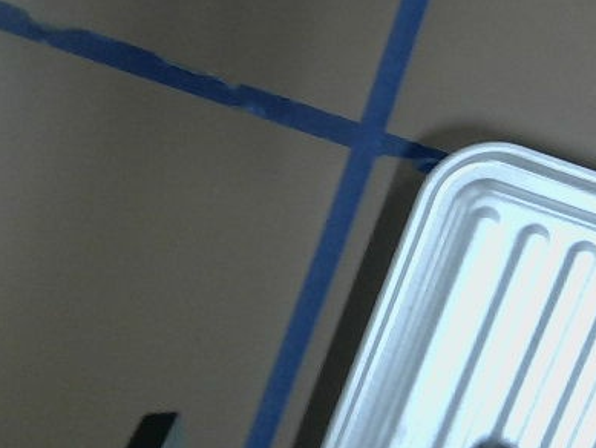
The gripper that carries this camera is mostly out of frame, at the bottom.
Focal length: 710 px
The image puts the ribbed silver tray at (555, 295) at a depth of 26.9 centimetres.
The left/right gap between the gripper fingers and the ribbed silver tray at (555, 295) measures 6.9 centimetres right.
